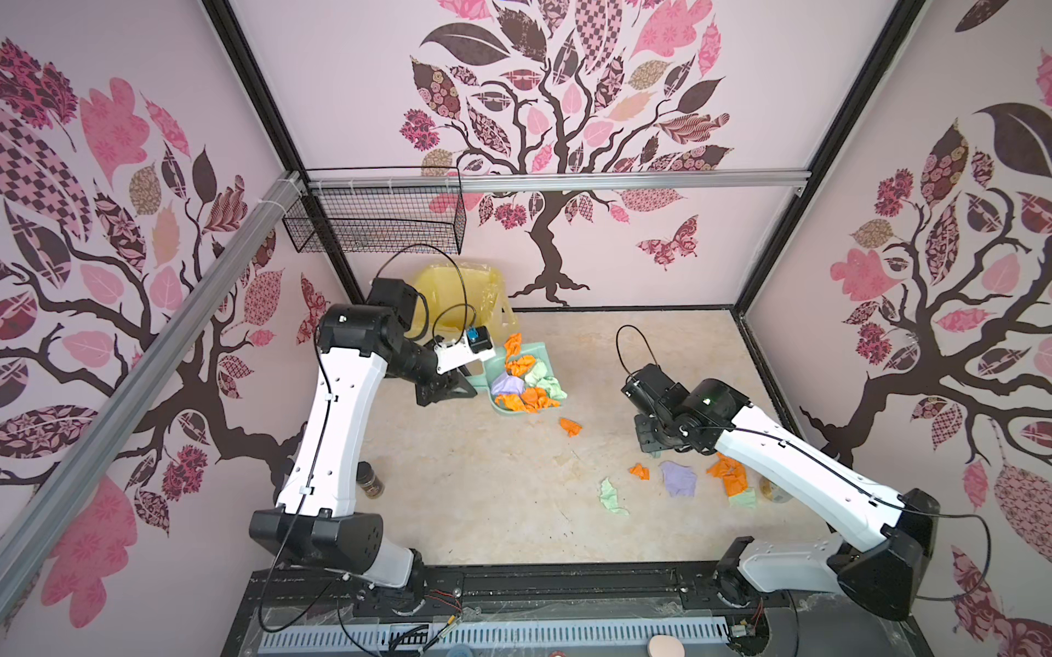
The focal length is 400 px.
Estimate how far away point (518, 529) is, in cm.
83.4
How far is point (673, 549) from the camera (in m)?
0.809
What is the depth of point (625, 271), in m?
1.197
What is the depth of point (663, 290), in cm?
122.8
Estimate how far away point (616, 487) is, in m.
0.881
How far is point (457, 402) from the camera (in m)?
1.030
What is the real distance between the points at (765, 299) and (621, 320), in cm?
42.8
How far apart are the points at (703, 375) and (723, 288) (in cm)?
32.3
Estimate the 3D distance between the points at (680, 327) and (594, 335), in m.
0.260
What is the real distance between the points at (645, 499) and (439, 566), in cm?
45.2
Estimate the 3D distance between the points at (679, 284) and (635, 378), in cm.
73.1
